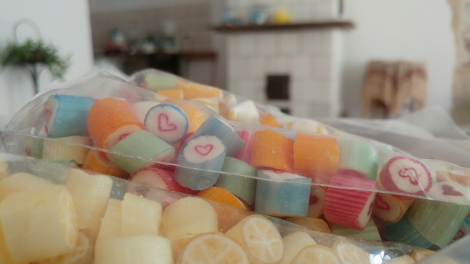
Prompt: Teleop here, how wide is the orange candy @ (111, 122) so I can set the jaws (m)? Tell me briefly.
Response: The real width of the orange candy @ (111, 122) is roughly 0.013 meters.

Prompt: How long is it, the pastel candy piece @ (140, 150) (m)? Tell me briefly.
Response: Taking its longest dimension, the pastel candy piece @ (140, 150) measures about 0.017 meters.

Prompt: what depth is the pastel candy piece @ (140, 150) at
Measure in m. Tell me briefly.
Response: The pastel candy piece @ (140, 150) appears at a camera distance of 0.097 meters.

